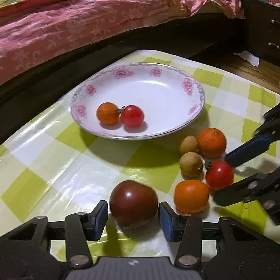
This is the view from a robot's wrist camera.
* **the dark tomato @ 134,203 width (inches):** 1.5
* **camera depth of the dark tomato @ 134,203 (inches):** 5.2
